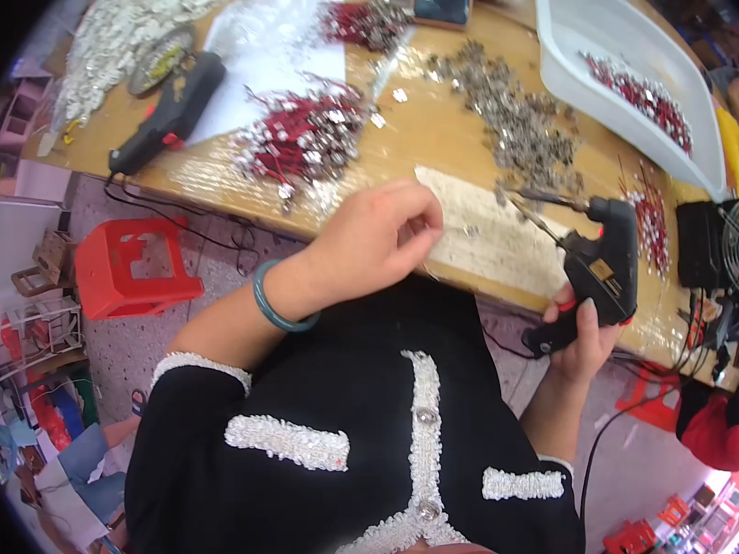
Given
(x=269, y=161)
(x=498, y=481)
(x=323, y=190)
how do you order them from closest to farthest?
(x=498, y=481) → (x=269, y=161) → (x=323, y=190)

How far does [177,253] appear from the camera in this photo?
0.96 meters

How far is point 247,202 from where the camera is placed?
0.27 meters

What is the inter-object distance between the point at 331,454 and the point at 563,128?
1.328 ft

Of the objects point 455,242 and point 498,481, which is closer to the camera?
point 498,481

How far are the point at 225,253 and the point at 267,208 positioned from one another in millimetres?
954

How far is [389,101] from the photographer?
0.843ft

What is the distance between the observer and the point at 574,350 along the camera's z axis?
203 mm

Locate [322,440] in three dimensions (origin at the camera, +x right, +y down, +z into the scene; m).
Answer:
(-0.032, 0.103, 0.158)

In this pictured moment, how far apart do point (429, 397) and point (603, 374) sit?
1.48 meters

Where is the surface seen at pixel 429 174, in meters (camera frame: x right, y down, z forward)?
(0.057, -0.101, 0.261)

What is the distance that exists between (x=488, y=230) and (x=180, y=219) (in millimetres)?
1226

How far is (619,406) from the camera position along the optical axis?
104.5 centimetres

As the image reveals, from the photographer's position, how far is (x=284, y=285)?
221 millimetres

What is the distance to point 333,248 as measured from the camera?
20.8 cm

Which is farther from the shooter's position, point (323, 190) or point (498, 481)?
point (323, 190)

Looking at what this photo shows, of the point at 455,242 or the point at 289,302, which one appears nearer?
the point at 289,302

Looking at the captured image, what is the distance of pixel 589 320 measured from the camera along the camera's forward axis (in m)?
0.18

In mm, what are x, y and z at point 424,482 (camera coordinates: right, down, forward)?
(34, 139, 153)

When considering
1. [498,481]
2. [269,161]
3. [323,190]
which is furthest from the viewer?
[323,190]

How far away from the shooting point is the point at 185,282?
1.02 meters

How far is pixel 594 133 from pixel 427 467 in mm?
422

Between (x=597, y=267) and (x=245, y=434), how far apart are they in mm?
275
